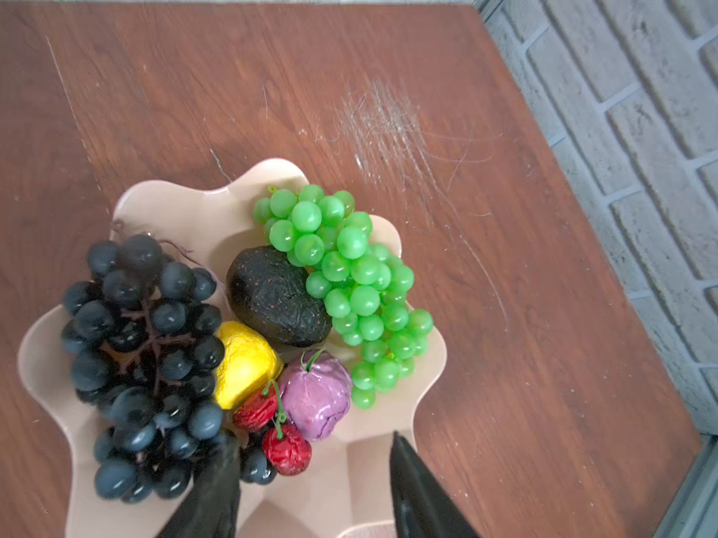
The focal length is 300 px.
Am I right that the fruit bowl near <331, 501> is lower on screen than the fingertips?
Yes.
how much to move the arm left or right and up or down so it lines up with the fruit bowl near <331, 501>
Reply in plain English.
Move 0.011 m right and 0.126 m down.
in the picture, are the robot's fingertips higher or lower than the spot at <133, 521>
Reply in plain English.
The robot's fingertips are higher in the picture.
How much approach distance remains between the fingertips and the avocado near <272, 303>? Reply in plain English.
0.114 m more.
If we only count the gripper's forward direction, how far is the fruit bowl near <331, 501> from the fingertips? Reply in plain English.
About 0.056 m, forward only.
